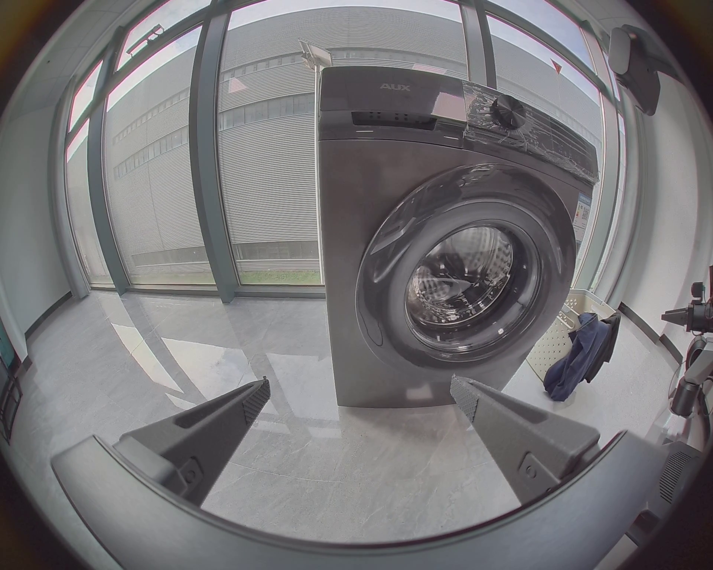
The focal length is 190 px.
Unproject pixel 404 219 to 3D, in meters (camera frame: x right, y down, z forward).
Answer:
(0.068, -0.092, 0.260)

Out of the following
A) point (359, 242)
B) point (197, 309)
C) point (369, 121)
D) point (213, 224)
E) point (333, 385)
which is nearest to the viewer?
point (369, 121)

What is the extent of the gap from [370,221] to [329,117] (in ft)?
0.55

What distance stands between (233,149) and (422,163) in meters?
1.13

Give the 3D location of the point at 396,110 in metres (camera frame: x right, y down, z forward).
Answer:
(0.054, -0.237, 0.203)

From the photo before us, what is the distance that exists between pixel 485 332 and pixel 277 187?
3.655 ft

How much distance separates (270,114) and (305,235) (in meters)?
0.70

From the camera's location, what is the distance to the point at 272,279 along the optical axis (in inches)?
47.58

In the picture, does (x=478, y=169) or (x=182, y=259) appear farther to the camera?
(x=182, y=259)

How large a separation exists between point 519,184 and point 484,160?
0.268 ft

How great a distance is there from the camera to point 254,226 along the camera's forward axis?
104.2 cm

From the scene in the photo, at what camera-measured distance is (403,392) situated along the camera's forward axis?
514mm

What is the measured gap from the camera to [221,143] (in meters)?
0.80

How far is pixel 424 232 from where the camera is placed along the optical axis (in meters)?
0.28

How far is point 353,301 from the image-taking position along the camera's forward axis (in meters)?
0.37

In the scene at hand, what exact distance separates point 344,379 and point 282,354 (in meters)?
0.41

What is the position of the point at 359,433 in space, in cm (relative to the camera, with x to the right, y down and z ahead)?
(1.1, 45.8, 50.5)

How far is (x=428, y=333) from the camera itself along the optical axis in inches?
17.02

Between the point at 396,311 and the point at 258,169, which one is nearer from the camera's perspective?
the point at 396,311

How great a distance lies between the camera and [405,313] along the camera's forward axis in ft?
1.19

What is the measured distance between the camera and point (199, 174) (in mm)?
752

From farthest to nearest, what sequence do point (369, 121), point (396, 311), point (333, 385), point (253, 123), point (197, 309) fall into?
point (197, 309)
point (253, 123)
point (333, 385)
point (396, 311)
point (369, 121)

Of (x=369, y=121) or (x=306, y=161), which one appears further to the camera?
(x=306, y=161)
